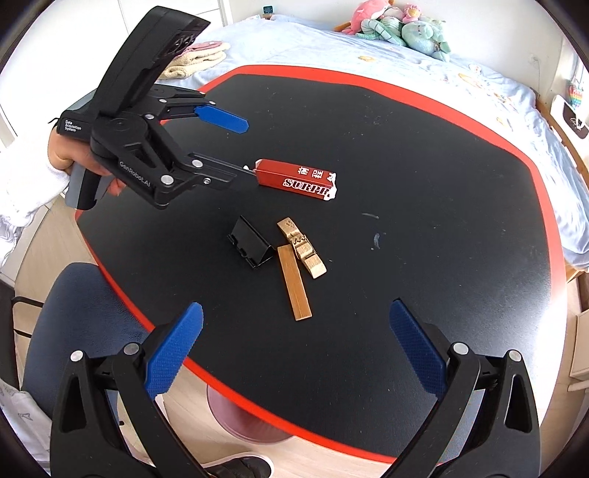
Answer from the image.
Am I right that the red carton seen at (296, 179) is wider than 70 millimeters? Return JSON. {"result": false}
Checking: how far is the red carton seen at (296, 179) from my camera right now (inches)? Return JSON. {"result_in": 8.0}
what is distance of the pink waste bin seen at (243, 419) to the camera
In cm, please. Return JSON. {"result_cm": 35.5}
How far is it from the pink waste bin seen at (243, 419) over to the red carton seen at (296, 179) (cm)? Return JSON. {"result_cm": 47.4}
